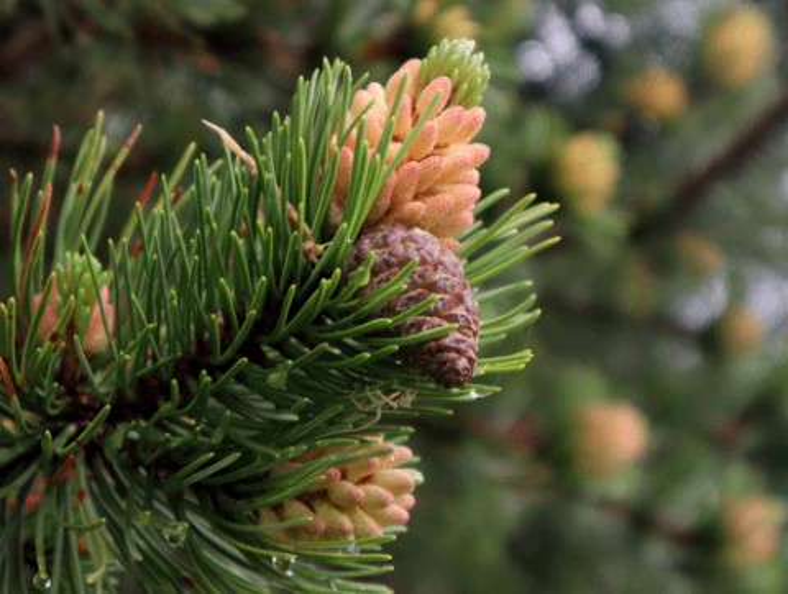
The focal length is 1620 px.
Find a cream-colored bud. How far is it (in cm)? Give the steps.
Position in the image: (586, 171)
Edges: (581, 214), (593, 132)
Size in the image = √((593 − 581)² + (214 − 132)²) = 83 px
Real size ≈ 3.2 cm
Distance = focal length × real size ÷ size in the image = 1620 × 3.2 ÷ 83 = 62.5 cm
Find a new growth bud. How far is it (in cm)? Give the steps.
Position in the image: (432, 148)
Edges: (404, 223), (448, 43)
Size in the image = √((448 − 404)² + (223 − 43)²) = 185 px
Real size ≈ 3.9 cm
Distance = focal length × real size ÷ size in the image = 1620 × 3.9 ÷ 185 = 34.2 cm
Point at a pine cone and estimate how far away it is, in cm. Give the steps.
Position in the image: (421, 287)
Edges: (386, 227), (470, 379)
Size in the image = √((470 − 386)² + (379 − 227)²) = 174 px
Real size ≈ 3.5 cm
Distance = focal length × real size ÷ size in the image = 1620 × 3.5 ÷ 174 = 32.6 cm
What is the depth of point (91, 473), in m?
0.364
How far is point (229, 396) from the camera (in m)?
0.354
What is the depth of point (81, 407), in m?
0.358
